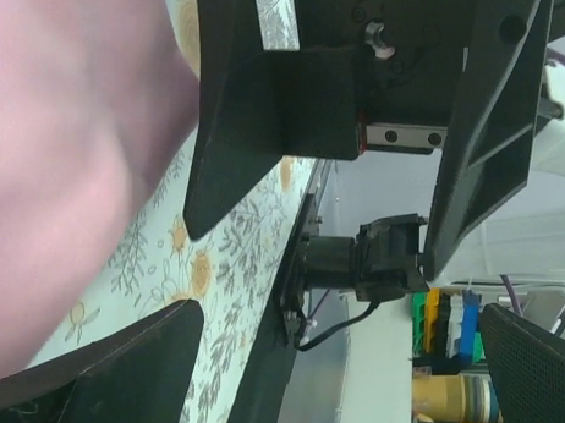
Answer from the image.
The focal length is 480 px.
<question>In the image, should the floral cloth at (226, 269) move up or down to reach the pink cloth at (80, 89)?</question>
<answer>up</answer>
<question>Does sliding the floral cloth at (226, 269) across to the pink cloth at (80, 89) bring it closer to the camera or take it farther from the camera?</question>
<answer>closer</answer>
<question>Keeping the gripper fixed, which way in the image must the floral cloth at (226, 269) be moved to line up with it: left or right?</question>
<answer>right</answer>
<question>In the frame, are the jaws right or left of the pink cloth at (80, 89)?</question>
<answer>right</answer>
